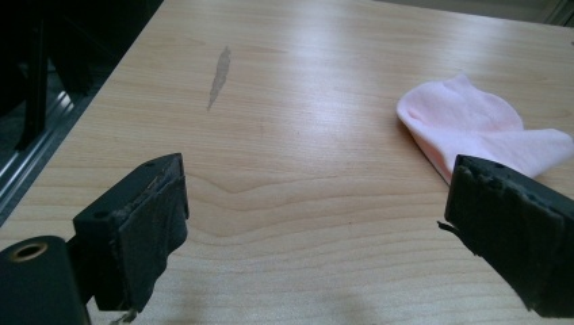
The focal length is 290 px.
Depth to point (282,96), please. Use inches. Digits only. 8.2
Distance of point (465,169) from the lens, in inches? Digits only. 3.3
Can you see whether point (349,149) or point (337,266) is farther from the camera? point (349,149)
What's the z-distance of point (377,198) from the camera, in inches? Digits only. 6.1
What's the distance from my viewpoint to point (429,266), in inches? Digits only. 5.1
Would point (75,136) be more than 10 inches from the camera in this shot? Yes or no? No.
